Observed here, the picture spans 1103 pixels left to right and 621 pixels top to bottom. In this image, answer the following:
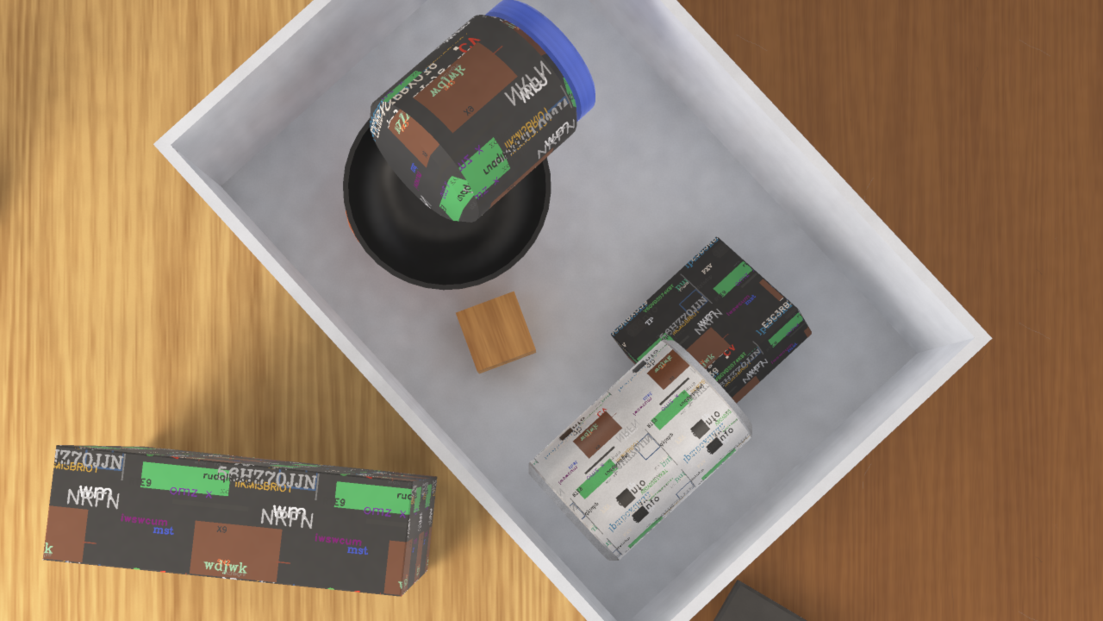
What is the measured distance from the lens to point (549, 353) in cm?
123.7

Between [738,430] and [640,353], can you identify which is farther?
[640,353]

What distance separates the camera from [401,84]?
1062mm

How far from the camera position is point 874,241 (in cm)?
109.6

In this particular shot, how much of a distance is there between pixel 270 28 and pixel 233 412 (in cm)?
24.1

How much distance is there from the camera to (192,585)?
1.229m

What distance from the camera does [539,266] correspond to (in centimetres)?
124.0

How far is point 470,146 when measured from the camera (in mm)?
1042

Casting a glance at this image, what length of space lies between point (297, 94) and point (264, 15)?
0.271ft

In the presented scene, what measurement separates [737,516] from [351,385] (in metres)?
0.250

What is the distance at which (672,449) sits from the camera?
3.582 ft

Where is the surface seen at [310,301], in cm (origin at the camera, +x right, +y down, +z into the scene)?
(-12.8, -0.5, 107.1)

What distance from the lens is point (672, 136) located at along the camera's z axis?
1246 millimetres

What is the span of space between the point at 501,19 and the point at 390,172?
0.439 ft

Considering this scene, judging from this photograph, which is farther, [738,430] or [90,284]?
[90,284]

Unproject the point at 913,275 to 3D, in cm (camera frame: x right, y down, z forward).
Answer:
(19.5, -1.9, 107.9)
